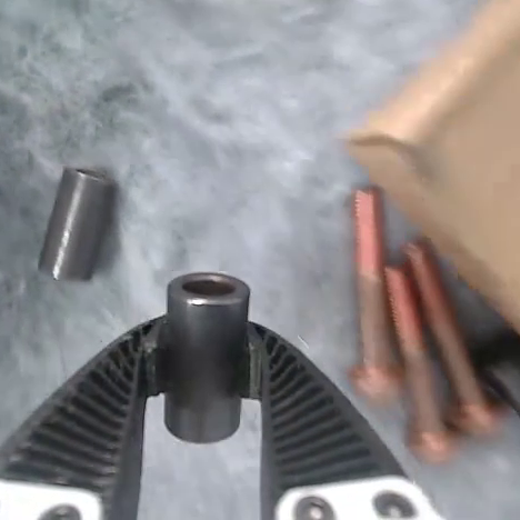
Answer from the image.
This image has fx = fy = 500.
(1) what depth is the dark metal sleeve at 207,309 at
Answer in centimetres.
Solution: 10.9 centimetres.
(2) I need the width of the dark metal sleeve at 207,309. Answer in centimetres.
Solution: 1.7 centimetres.
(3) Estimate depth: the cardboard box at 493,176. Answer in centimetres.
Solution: 17.2 centimetres.
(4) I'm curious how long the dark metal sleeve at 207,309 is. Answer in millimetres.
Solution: 39 millimetres.
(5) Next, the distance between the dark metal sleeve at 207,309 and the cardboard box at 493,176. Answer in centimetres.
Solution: 12.0 centimetres.
